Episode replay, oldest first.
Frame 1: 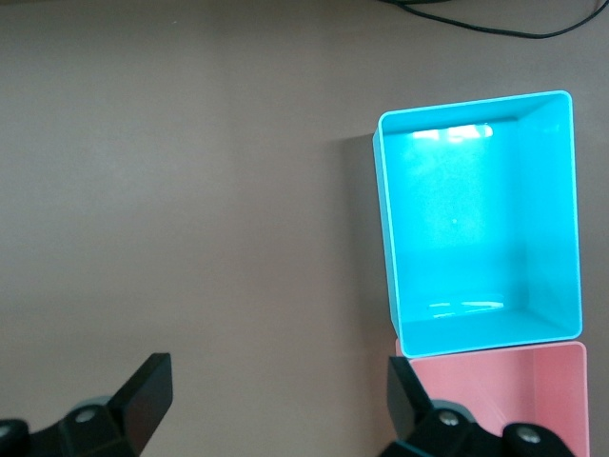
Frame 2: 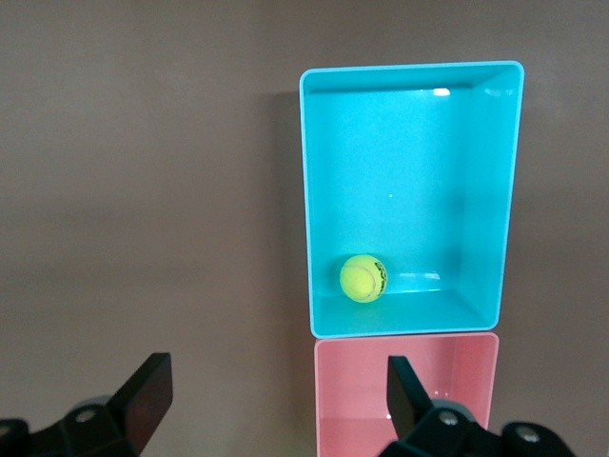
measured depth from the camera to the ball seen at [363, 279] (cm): 49.9
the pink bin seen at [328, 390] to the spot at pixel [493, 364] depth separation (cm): 11.3
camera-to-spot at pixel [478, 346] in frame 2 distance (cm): 52.9
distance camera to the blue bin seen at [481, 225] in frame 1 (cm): 56.9
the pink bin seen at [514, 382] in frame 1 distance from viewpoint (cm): 59.1
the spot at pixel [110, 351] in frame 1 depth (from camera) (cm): 58.5
